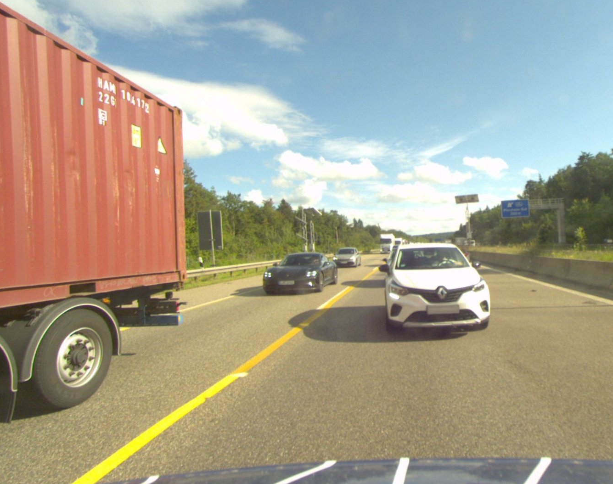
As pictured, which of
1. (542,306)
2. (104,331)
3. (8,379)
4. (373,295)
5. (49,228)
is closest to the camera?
(8,379)

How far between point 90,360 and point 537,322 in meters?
7.35

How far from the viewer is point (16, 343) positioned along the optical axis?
447 centimetres

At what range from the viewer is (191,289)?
1941 cm

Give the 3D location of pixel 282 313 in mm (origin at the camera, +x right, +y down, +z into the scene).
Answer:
(-439, 1864, 11264)

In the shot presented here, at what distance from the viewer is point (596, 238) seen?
52944mm

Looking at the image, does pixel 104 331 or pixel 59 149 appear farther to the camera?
pixel 104 331

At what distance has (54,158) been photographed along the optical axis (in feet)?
15.8

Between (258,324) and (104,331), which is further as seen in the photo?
(258,324)

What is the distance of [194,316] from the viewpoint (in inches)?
461

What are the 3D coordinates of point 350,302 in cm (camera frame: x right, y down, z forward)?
(146, 182, 1241)

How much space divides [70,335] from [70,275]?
60 cm

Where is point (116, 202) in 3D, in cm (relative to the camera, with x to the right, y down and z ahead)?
(-208, -46, 560)

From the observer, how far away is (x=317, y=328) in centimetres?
884

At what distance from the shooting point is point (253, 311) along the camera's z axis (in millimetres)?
11914

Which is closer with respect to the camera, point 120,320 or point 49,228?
point 49,228

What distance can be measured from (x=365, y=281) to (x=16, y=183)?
16.0 meters

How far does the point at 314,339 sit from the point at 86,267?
13.1ft

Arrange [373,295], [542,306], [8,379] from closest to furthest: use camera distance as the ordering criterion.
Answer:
[8,379] < [542,306] < [373,295]

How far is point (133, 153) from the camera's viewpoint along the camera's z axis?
19.5 feet

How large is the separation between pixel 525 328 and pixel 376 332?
9.43 feet

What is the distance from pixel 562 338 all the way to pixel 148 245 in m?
6.47

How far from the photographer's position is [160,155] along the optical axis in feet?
21.2
